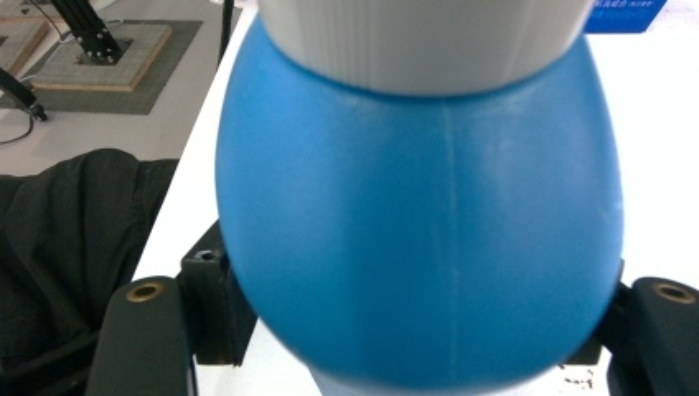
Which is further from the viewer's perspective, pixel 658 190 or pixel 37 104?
pixel 37 104

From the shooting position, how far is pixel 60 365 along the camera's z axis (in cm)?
29.0

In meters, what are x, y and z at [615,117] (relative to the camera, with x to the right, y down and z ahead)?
(0.200, -0.060, 0.266)

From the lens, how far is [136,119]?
4.143 ft

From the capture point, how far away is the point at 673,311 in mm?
63

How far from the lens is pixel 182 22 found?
1.612m

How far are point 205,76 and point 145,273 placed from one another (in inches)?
53.45

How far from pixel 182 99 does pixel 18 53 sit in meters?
0.830

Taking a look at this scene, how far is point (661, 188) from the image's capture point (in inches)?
9.01

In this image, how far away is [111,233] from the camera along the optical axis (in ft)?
1.080

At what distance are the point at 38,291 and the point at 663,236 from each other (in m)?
0.462

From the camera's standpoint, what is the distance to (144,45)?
147.2 centimetres

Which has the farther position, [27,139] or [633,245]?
[27,139]

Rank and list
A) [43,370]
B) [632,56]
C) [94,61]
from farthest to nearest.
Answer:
[94,61]
[632,56]
[43,370]

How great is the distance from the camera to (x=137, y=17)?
1.647 meters

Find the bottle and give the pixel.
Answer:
(412, 215)

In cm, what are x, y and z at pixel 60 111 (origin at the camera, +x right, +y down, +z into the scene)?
(-105.7, -31.5, 130.1)

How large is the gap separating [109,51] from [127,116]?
361mm
